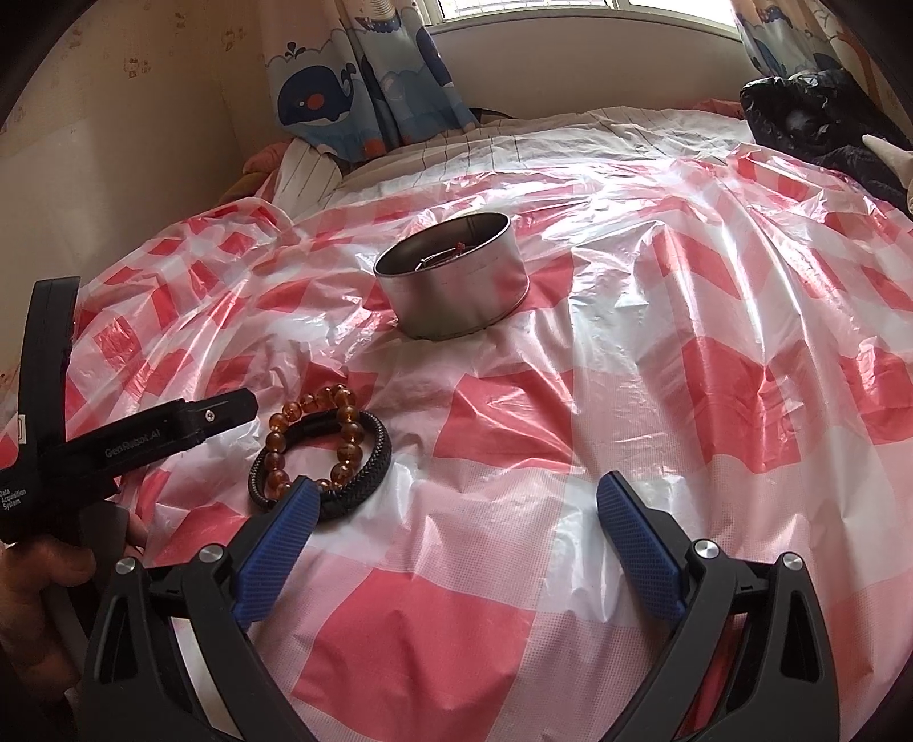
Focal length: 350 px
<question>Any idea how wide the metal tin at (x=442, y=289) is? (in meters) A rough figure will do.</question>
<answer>About 0.09 meters, judging by the image.</answer>
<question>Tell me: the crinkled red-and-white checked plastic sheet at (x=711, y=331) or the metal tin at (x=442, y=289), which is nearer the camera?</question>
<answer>The crinkled red-and-white checked plastic sheet sits closer.</answer>
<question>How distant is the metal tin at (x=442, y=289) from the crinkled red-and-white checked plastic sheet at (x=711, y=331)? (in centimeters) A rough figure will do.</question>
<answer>Roughly 14 centimeters.</answer>
